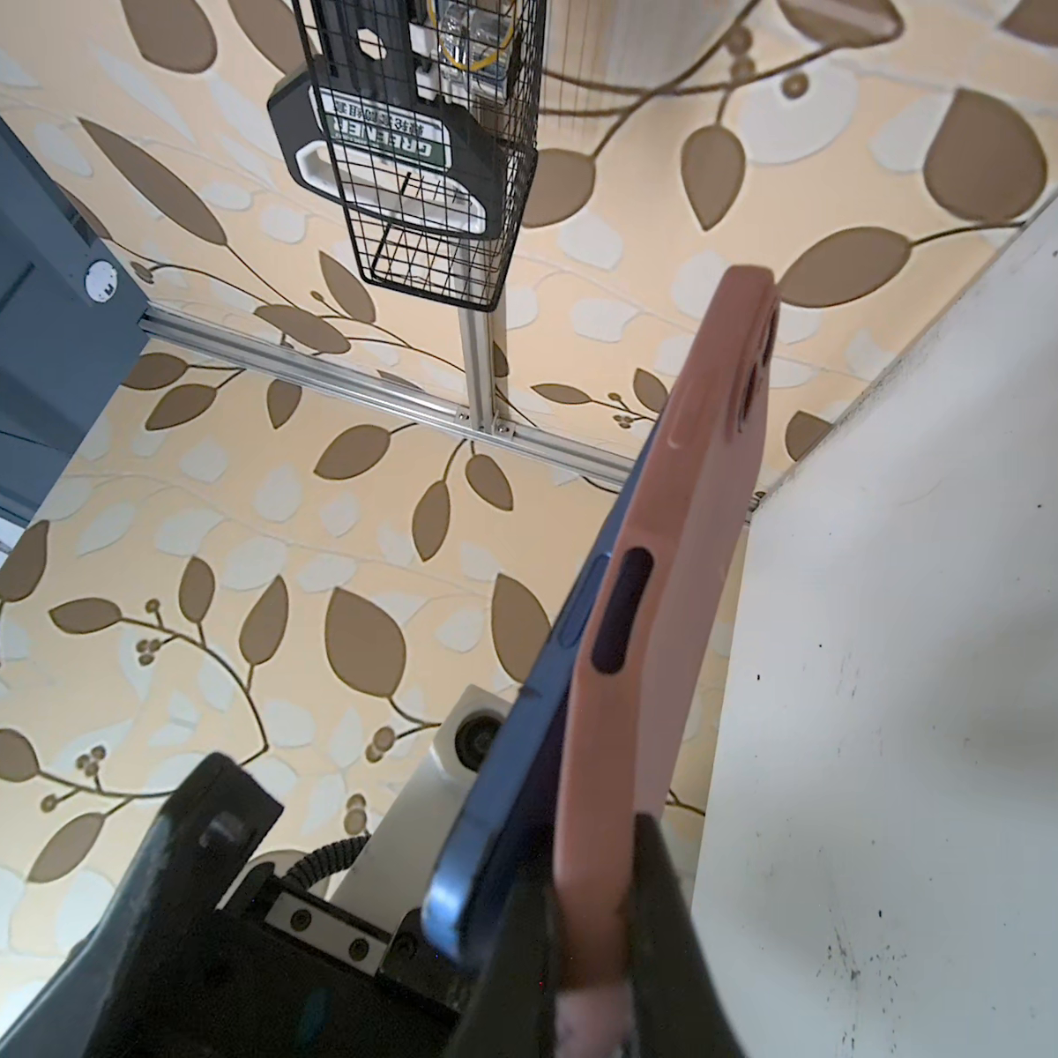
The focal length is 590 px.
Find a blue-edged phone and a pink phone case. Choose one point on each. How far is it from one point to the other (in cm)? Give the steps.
Blue-edged phone: pixel (504, 824), depth ≈ 8.4 cm
Pink phone case: pixel (651, 619), depth ≈ 9.2 cm
Offset across the image ≈ 3.4 cm
Depth offset = 9.2 - 8.4 = 0.8 cm
Distance = sqrt(offset across the image^2 + depth offset^2) = sqrt(3.4^2 + 0.8^2) = 3.5 cm
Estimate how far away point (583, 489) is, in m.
0.912
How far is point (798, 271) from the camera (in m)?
0.523
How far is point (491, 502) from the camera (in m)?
0.885
